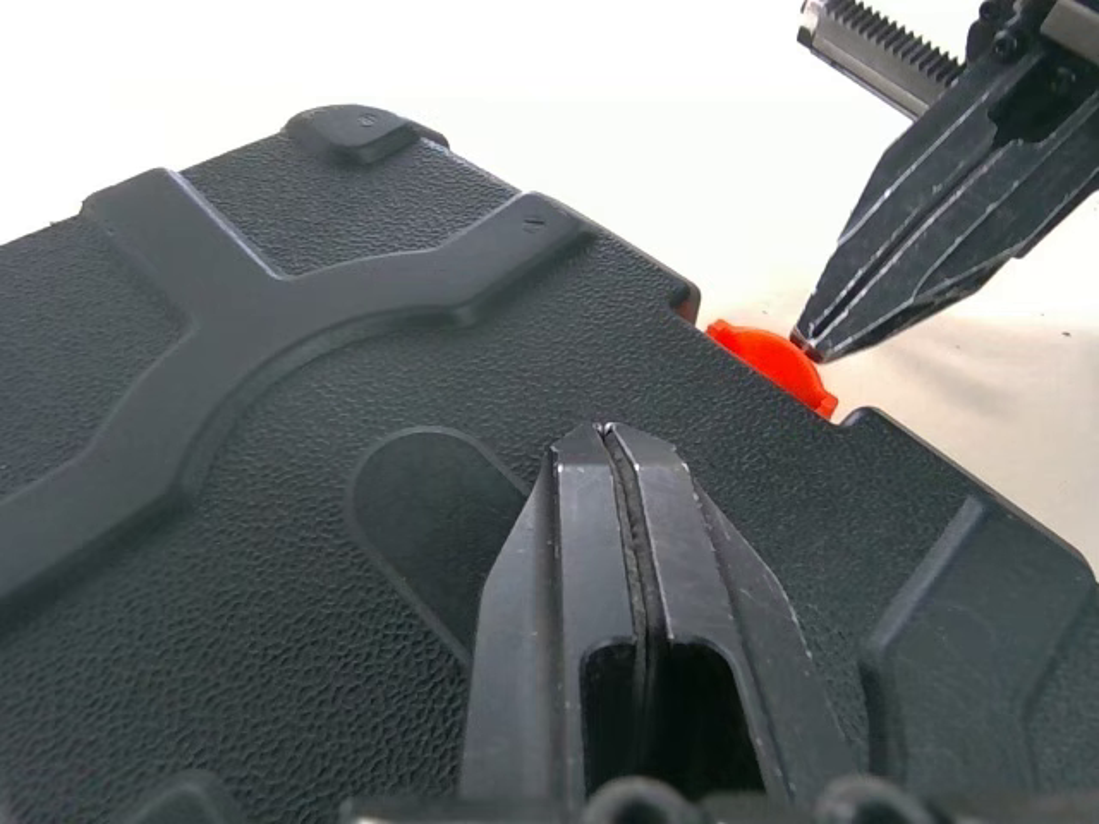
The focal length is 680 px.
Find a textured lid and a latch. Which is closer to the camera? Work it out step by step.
Textured lid: at (258, 447), depth ≈ 10.5 cm
Latch: at (763, 352), depth ≈ 12.6 cm
Depths: 10.5 < 12.6
Closer: textured lid
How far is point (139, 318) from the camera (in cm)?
11.7
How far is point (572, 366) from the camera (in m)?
0.12
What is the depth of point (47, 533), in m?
0.09
